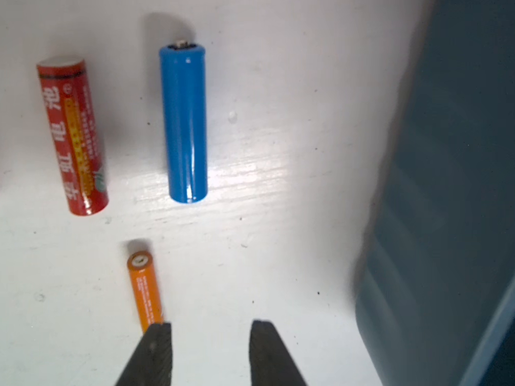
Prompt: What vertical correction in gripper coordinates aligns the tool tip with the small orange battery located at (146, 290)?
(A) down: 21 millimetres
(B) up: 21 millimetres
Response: (A) down: 21 millimetres

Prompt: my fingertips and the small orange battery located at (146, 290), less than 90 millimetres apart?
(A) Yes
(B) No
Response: (A) Yes

